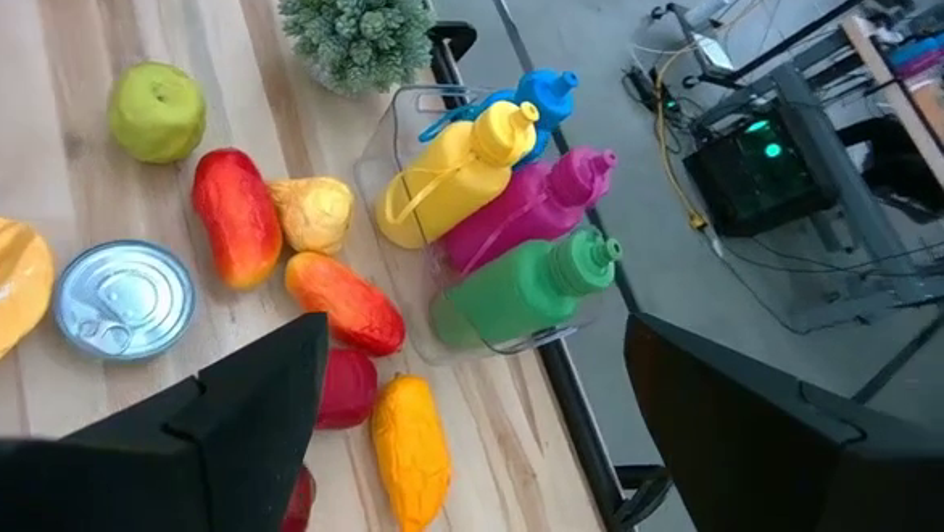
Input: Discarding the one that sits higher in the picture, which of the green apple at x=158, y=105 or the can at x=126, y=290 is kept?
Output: the can
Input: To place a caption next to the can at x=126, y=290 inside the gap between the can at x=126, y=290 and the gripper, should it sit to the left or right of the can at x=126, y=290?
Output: right
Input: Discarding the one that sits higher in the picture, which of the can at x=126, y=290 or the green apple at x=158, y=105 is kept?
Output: the can
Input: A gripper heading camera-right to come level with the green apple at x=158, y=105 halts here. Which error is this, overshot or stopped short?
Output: overshot
